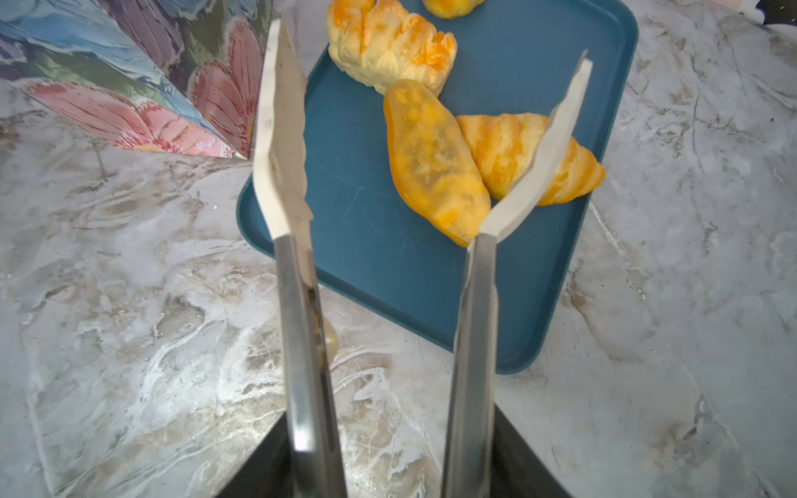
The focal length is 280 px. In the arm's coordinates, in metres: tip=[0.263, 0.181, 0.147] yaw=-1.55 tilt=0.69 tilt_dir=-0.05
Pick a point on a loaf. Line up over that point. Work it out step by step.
Loaf: at (431, 164)
Where the gripper would land: (380, 353)
Gap right in the picture ≈ 0.037 m
Gap up in the picture ≈ 0.131 m
Picture right, in the arm's axes = (cos(yaw), sin(yaw)) = (cos(-1.55), sin(-1.55)) = (0.021, -1.000)
Picture up, in the arm's axes = (-sin(yaw), cos(yaw)) = (1.000, 0.021)
Move = gap right * picture right + gap up * picture up = 0.037 * (0.021, -1.000) + 0.131 * (1.000, 0.021) = (0.132, -0.034) m
Goal = tip + move = (0.263, 0.181) + (0.132, -0.034) = (0.395, 0.147) m
Distance to move = sqrt(0.132^2 + (-0.034)^2) = 0.136 m
Lined up before moving (within 0.02 m)? 0.136 >= 0.02, so no
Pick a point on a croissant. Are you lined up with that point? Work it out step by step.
Croissant: at (517, 146)
Where the gripper would land: (380, 353)
Gap right in the picture ≈ 0.105 m
Gap up in the picture ≈ 0.147 m
Picture right, in the arm's axes = (cos(yaw), sin(yaw)) = (cos(-1.55), sin(-1.55)) = (0.021, -1.000)
Picture up, in the arm's axes = (-sin(yaw), cos(yaw)) = (1.000, 0.021)
Move = gap right * picture right + gap up * picture up = 0.105 * (0.021, -1.000) + 0.147 * (1.000, 0.021) = (0.149, -0.102) m
Goal = tip + move = (0.263, 0.181) + (0.149, -0.102) = (0.412, 0.079) m
Distance to move = sqrt(0.149^2 + (-0.102)^2) = 0.181 m
Lined up (within 0.02 m)? 0.181 >= 0.02, so no
